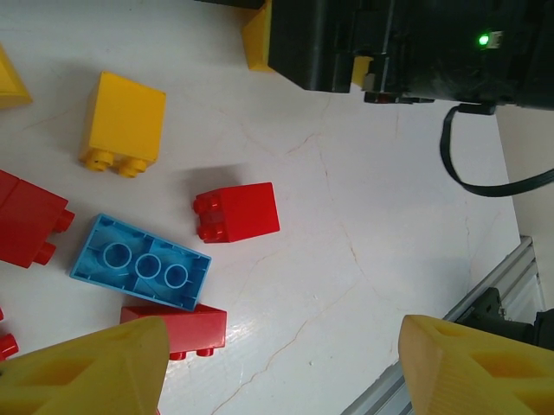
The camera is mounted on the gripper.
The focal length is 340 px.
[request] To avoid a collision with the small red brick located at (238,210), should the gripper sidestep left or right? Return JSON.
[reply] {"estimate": "right"}
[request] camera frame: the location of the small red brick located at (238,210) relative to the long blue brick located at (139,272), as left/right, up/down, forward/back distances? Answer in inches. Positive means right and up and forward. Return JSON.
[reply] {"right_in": 2, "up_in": 1, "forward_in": 1}
